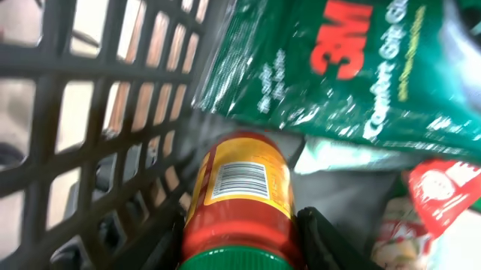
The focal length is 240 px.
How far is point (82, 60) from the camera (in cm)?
8.1
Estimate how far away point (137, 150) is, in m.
0.14
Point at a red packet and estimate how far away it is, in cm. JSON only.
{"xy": [445, 181], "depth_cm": 12.9}
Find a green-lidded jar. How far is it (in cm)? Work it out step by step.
Pixel: (234, 257)
Opposite edges: (190, 258), (281, 258)
Size in the image = 281 - 190 = 91 px
Actual size ≈ 2.3 cm
Depth = focal length · actual size / size in the image = 240 · 2.3 / 91 = 6.1 cm
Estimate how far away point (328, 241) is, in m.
0.06
